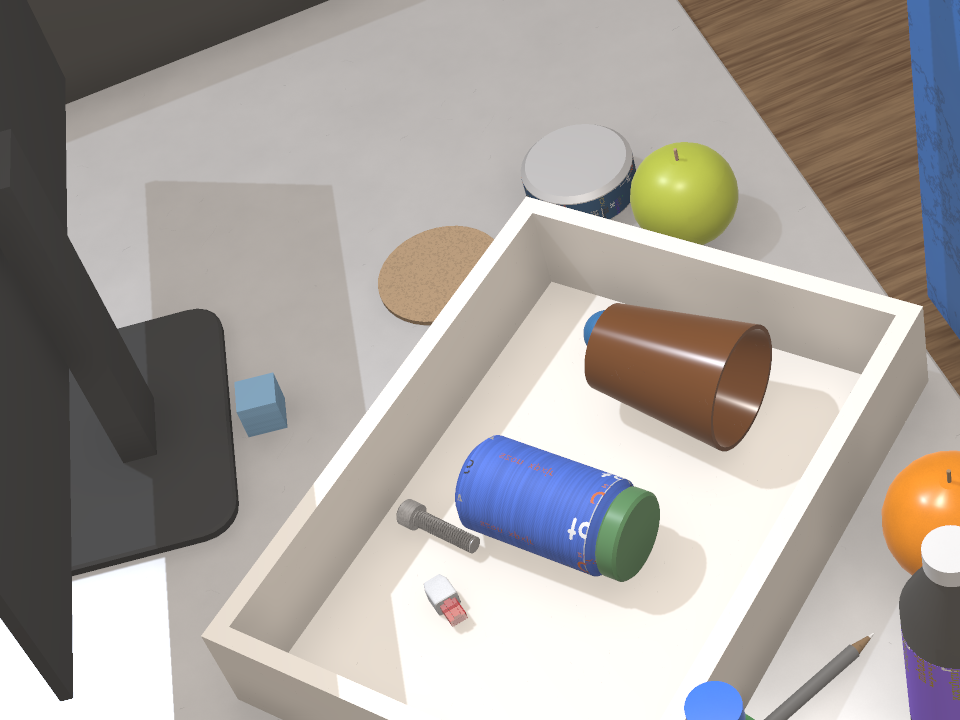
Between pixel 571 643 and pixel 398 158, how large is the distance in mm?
492

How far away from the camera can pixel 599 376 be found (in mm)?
1310

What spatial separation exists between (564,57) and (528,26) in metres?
0.06

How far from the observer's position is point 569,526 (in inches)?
48.40

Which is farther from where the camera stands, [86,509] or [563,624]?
[86,509]

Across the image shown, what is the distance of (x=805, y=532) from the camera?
119.1cm

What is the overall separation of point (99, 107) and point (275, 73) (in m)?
0.16

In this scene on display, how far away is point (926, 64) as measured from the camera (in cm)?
199.8

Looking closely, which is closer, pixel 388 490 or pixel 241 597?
pixel 241 597

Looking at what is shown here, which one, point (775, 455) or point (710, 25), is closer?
point (775, 455)

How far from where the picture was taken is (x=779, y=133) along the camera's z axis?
99.76 inches

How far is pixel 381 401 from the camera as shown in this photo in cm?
130.9

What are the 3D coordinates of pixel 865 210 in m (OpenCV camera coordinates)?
(0.471, -0.182, 2.414)

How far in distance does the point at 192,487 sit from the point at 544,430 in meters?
0.25

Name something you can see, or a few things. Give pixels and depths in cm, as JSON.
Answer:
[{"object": "jar", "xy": [557, 508], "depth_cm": 123.4}, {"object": "monitor", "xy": [140, 401], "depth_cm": 140.3}]

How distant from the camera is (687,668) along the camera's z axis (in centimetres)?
121.0

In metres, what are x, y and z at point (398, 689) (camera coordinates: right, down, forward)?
(-0.051, 0.207, 1.246)

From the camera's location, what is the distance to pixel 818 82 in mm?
2580
